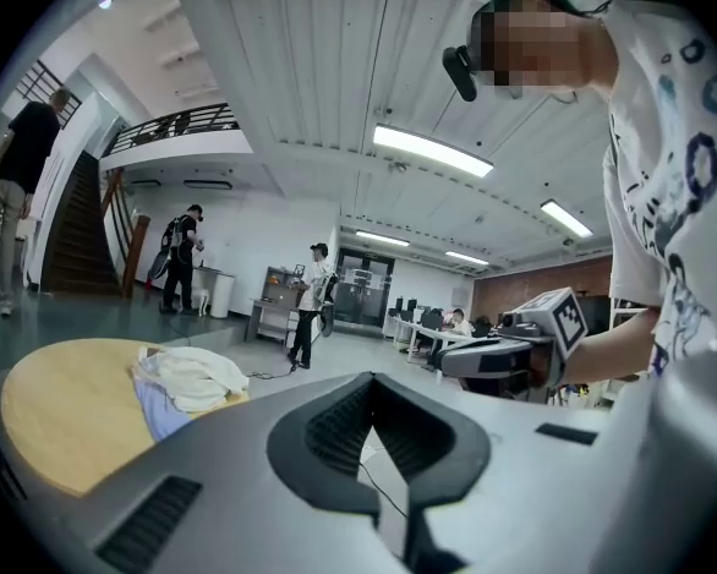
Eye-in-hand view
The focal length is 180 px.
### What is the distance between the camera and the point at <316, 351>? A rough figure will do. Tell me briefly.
Looks like 11 ft.

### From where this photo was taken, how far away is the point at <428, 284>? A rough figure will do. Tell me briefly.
It's roughly 16 ft from the lens.

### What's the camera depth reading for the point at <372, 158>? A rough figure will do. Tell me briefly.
7 ft from the camera.

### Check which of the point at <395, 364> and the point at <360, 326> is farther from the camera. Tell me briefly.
It would be the point at <360, 326>.

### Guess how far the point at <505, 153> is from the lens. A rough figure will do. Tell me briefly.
Maybe 5 ft.

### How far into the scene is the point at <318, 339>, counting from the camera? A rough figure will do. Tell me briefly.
Approximately 13 ft.

